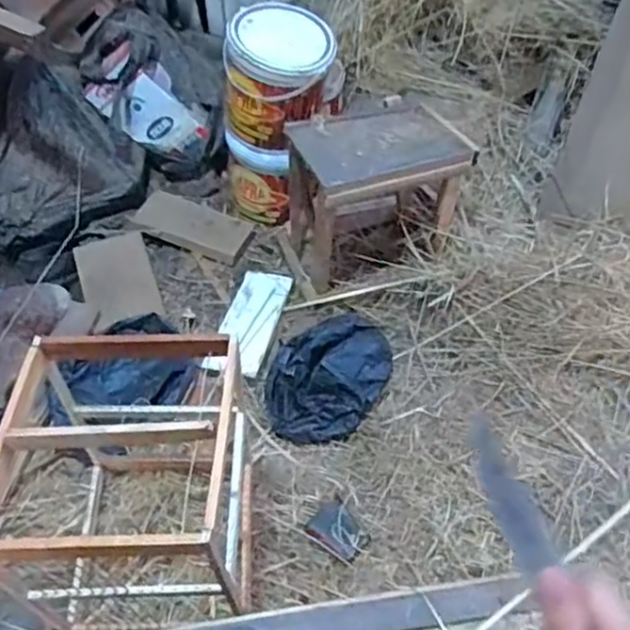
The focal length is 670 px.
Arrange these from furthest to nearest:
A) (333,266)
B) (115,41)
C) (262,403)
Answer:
(115,41) > (333,266) > (262,403)

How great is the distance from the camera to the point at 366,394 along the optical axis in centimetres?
104.1

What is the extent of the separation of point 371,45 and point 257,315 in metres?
0.759

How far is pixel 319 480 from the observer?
978mm

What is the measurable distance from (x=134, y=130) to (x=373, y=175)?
584 millimetres

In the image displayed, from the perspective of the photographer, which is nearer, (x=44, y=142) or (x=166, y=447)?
(x=166, y=447)

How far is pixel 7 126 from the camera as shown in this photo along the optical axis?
50.32 inches

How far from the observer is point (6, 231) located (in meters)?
1.223

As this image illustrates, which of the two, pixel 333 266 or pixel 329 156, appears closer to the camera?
pixel 329 156

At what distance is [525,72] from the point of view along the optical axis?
1.525 metres

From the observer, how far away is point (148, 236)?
50.44 inches

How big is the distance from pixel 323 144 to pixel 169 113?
1.482 feet

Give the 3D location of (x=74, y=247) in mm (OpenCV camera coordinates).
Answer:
(-443, -125, 1237)

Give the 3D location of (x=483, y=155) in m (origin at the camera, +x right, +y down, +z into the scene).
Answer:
(0.342, -0.323, 1.349)

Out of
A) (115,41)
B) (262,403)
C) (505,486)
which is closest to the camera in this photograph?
(505,486)

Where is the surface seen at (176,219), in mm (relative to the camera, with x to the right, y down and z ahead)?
(-269, -185, 1303)

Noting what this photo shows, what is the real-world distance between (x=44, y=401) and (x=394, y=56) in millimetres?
1098

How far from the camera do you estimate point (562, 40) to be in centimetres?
154.5

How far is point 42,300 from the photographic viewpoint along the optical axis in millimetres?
1111

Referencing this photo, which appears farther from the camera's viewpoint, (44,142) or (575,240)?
(44,142)

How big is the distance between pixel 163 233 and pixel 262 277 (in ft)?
0.777

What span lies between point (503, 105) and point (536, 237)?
1.552 ft

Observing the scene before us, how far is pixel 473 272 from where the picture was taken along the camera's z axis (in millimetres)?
1139
